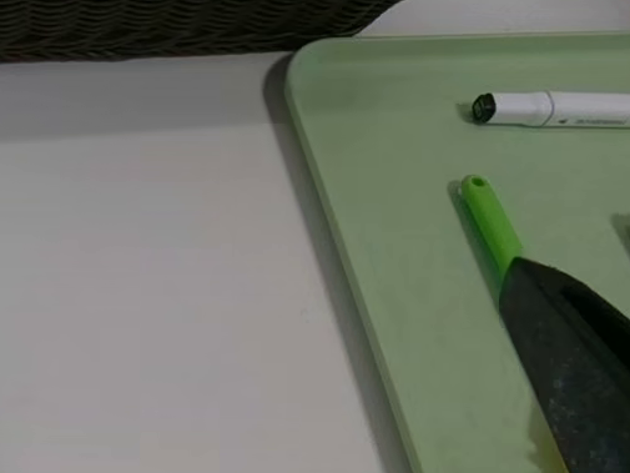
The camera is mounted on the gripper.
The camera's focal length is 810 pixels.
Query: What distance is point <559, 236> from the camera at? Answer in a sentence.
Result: Its depth is about 420 mm.
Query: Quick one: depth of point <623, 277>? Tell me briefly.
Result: Roughly 418 mm.
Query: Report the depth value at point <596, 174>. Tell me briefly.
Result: Approximately 453 mm.
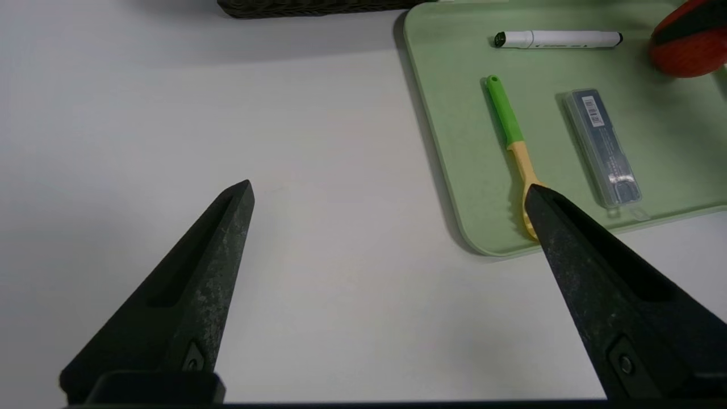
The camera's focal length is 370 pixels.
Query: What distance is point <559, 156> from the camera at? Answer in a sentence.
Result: Its depth is about 361 mm.
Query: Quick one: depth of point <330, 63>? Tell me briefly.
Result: Roughly 353 mm.
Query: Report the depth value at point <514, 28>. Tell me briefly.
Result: Approximately 399 mm.
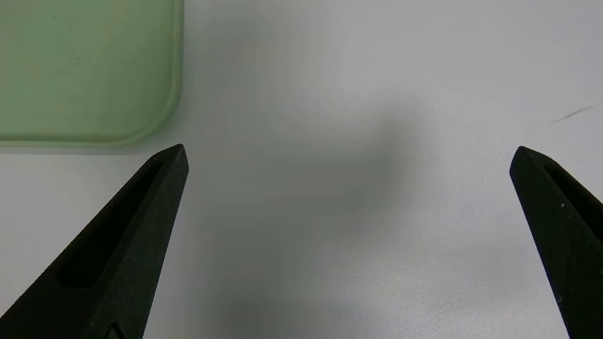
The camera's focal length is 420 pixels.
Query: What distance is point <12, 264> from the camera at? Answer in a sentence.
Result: Its depth is about 232 mm.
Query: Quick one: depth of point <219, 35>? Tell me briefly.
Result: Roughly 226 mm.
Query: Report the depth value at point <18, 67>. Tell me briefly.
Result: Approximately 235 mm.
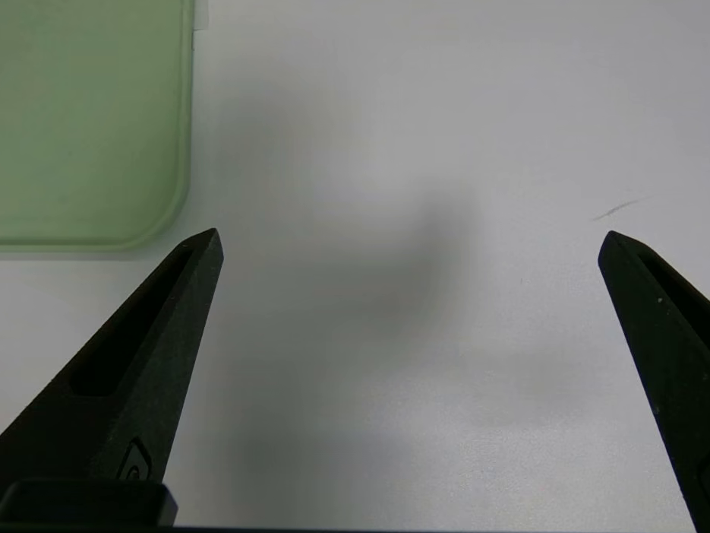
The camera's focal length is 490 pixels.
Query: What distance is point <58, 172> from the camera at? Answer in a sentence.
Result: Its depth is about 239 mm.
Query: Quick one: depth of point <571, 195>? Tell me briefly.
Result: Roughly 226 mm.
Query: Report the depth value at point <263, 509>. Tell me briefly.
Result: Approximately 223 mm.
